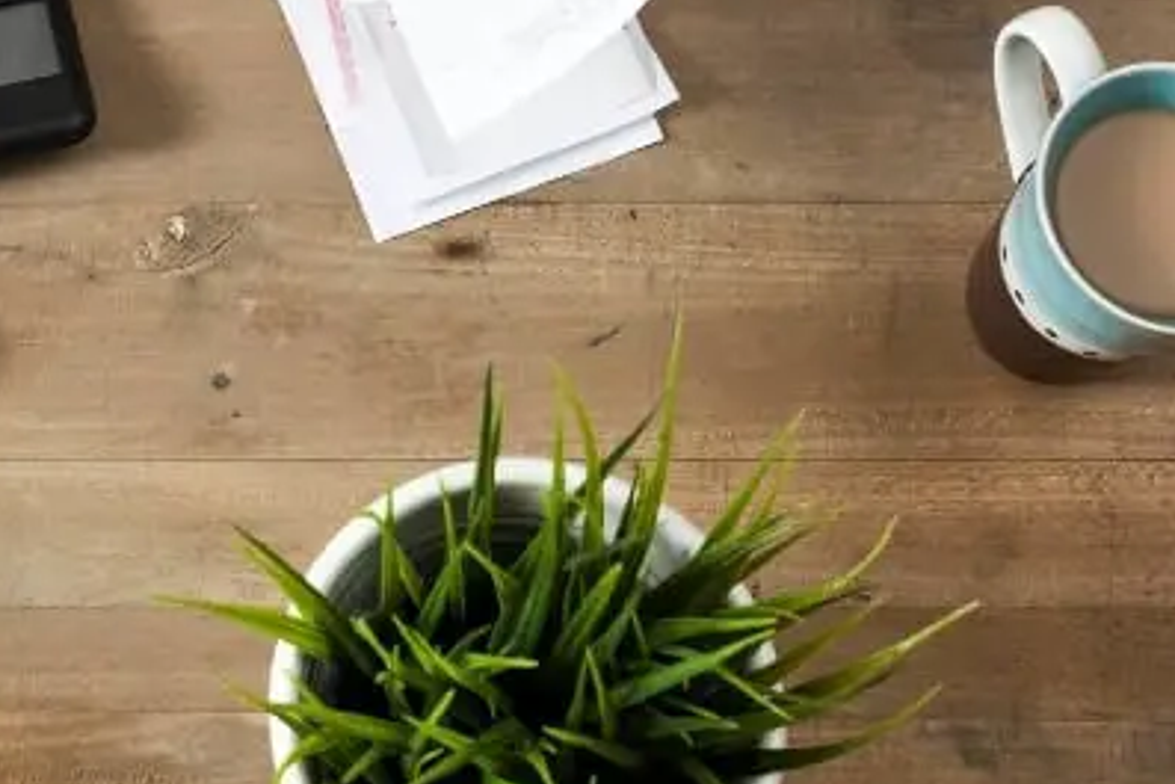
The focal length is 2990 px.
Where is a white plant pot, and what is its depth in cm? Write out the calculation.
Position in the image: (427, 551)
Endpoints: (273, 652), (694, 551)
Size in the image = √((694 - 273)² + (652 - 551)²) = 433 px
Physical size ≈ 12.2 cm
Distance from the camera = focal length × physical size / size in the image = 2990 × 12.2 / 433 = 84.2 cm
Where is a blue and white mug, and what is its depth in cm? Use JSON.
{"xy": [1084, 110], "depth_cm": 92.9}
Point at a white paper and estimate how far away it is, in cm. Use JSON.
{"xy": [412, 25], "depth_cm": 100.0}
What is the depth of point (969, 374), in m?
0.977
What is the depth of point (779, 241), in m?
0.987
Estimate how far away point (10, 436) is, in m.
0.966
